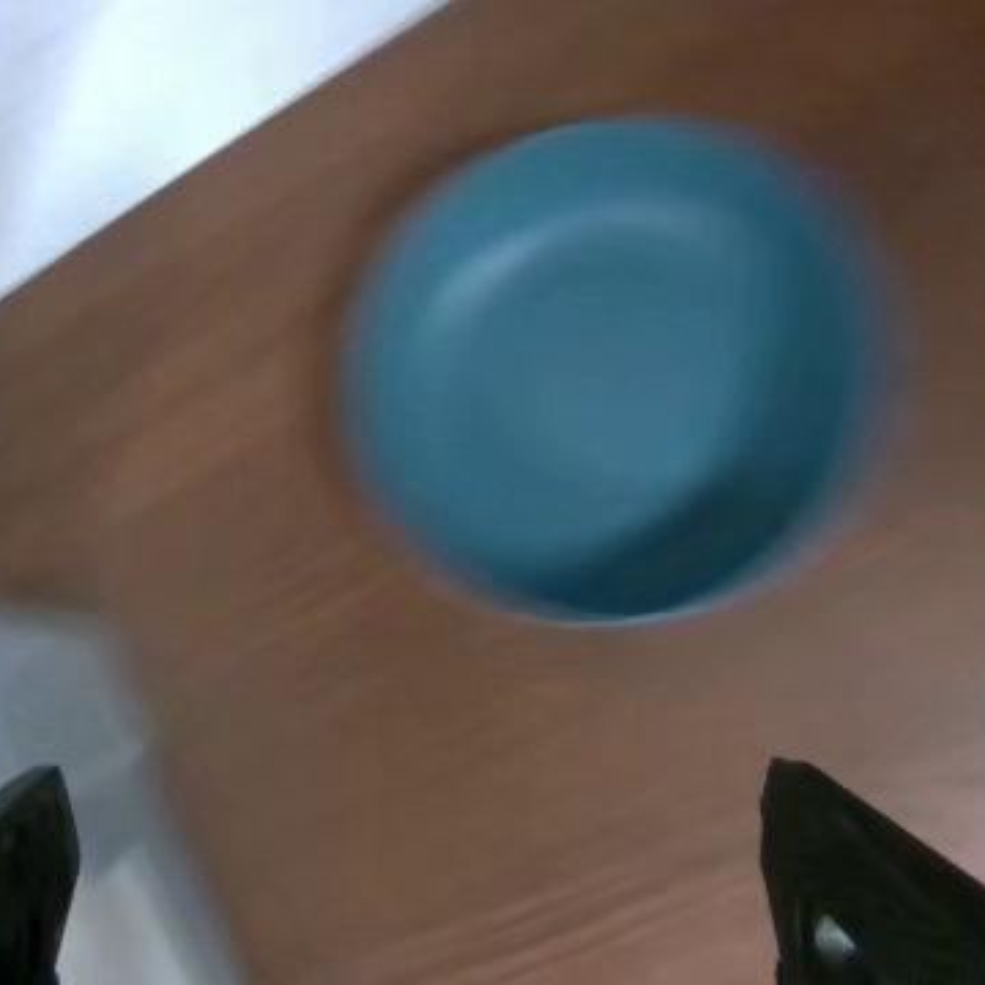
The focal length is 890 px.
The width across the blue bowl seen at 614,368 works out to 9.0 in.
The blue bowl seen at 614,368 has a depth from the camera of 15.5 in.
